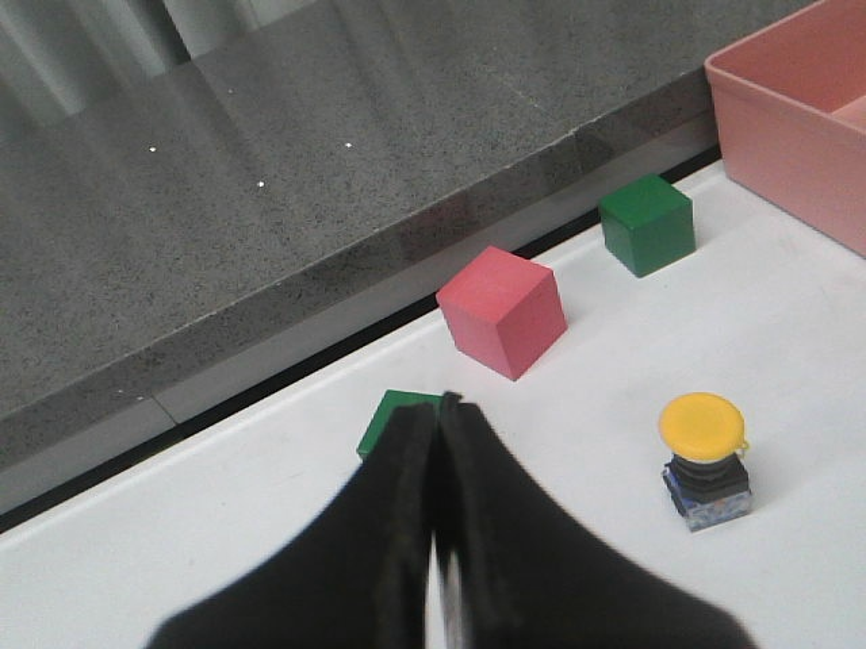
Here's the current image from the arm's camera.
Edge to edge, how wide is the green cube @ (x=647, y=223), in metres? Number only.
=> 0.072
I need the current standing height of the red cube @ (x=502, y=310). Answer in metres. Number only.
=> 0.060
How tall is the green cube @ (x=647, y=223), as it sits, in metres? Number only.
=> 0.050
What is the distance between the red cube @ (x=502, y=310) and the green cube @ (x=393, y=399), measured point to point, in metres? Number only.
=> 0.092
